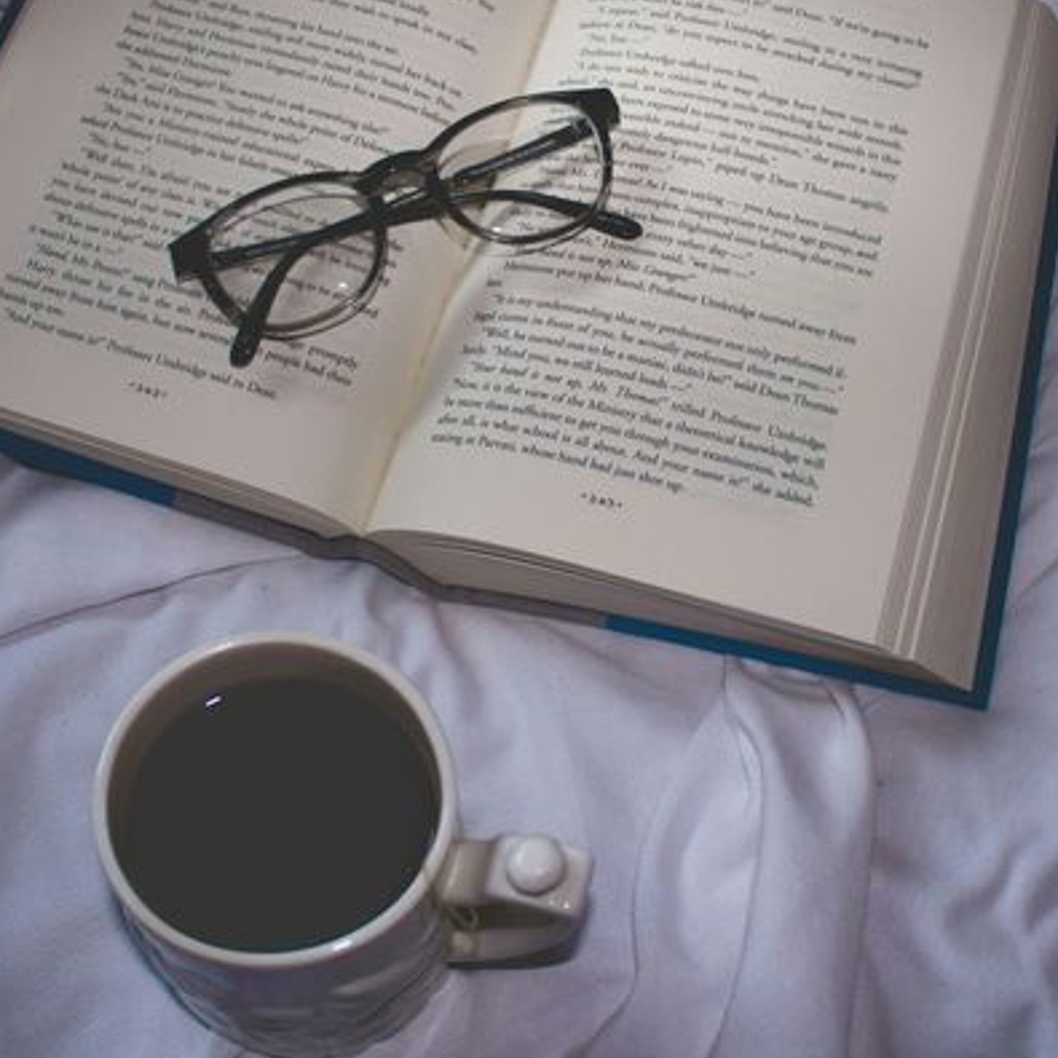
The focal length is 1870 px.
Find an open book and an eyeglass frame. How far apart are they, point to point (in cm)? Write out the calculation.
Open book: at (507, 370), depth ~ 52.7 cm
Eyeglass frame: at (387, 218), depth ~ 54.2 cm
Offset in the image plane ~ 5.7 cm
Depth offset = 54.2 - 52.7 = 1.5 cm
Total distance = sqrt(offset in the image plane**2 + depth offset**2) = sqrt(5.7**2 + 1.5**2) = 5.9 cm
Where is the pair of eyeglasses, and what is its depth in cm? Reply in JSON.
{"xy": [440, 180], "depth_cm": 55.1}
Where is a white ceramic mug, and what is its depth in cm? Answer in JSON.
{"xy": [365, 952], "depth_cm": 40.6}
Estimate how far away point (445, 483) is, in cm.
51.3
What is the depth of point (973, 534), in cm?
52.3
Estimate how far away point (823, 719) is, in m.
0.52
